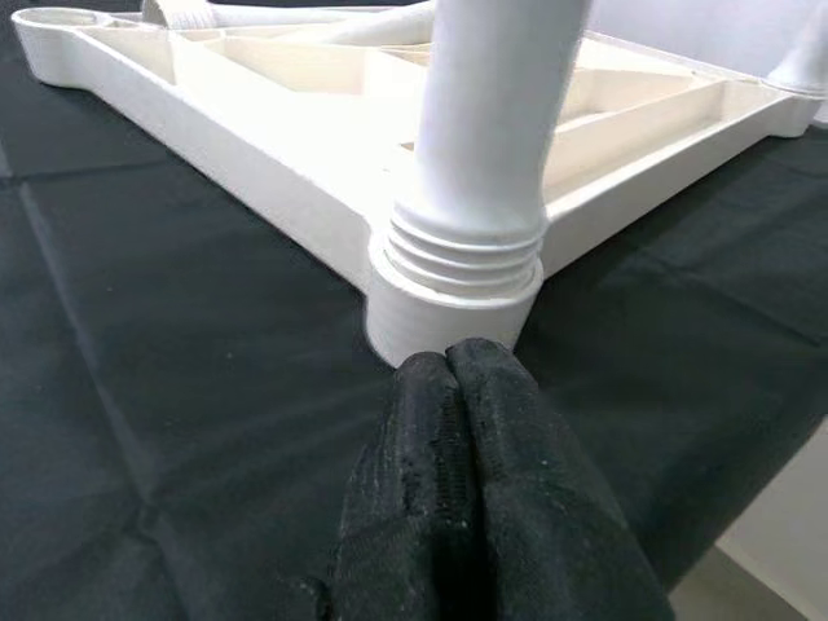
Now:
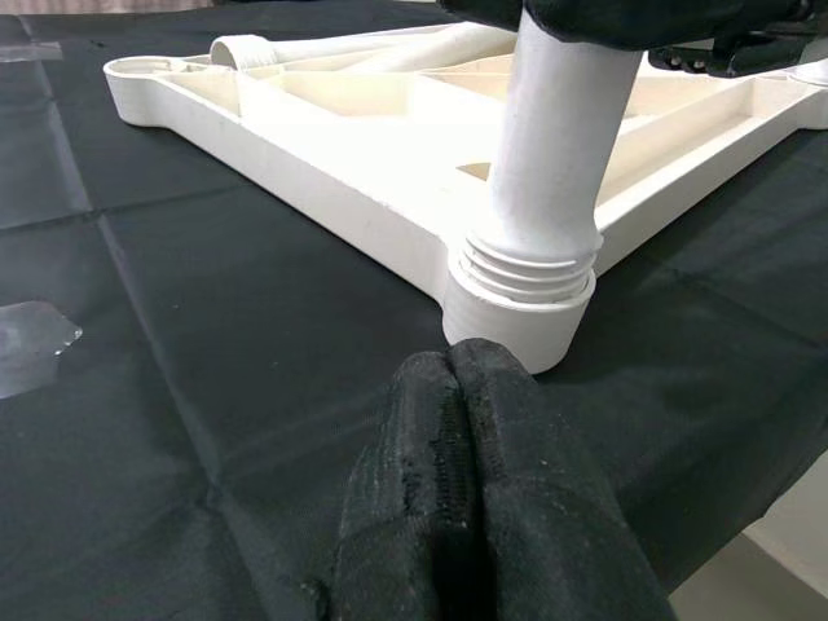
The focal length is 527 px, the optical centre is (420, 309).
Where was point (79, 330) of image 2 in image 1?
out of view
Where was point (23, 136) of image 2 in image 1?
out of view
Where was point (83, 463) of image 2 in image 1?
out of view
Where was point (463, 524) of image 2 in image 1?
on the gripper
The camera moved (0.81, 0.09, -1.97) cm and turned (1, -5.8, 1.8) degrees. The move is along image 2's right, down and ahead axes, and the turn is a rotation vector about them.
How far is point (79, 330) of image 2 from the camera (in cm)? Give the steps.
Match in image 1: out of view, so can't triangulate
Depth by eye ≈ 22.3 cm
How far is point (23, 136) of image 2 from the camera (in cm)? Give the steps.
Match in image 1: out of view, so can't triangulate
Depth by eye ≈ 38.6 cm
